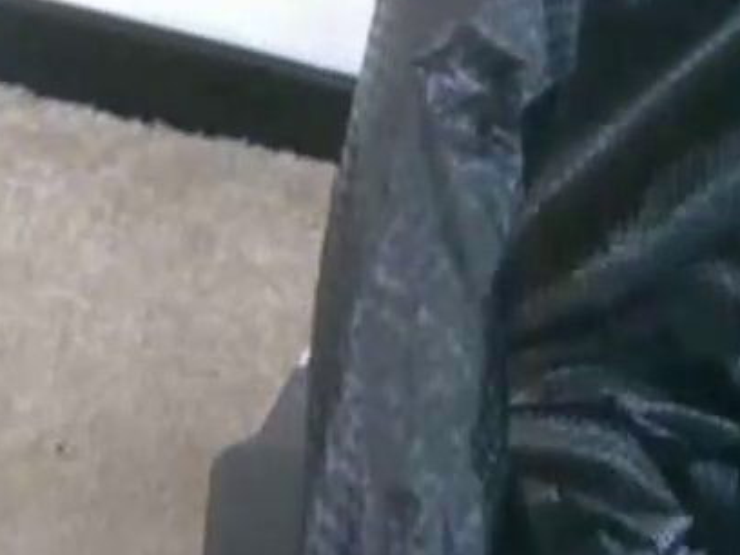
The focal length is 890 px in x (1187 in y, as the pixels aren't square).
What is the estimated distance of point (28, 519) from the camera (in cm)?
43.2

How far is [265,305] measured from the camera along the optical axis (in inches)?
21.32

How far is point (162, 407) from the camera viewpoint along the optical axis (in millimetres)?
487

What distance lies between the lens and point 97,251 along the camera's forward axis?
1.713 feet

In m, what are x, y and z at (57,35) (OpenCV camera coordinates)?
(-0.196, -0.113, 0.539)

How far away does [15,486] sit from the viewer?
17.24 inches

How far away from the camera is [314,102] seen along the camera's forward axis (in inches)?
22.90

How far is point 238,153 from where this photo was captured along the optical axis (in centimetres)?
59.1

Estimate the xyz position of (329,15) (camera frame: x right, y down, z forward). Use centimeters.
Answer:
(-2.7, -11.9, 54.5)

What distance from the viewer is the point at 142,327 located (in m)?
0.507

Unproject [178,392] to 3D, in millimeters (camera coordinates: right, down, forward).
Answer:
(-110, 50, 494)

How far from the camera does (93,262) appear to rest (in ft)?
1.696

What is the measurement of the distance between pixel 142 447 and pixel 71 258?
0.104m
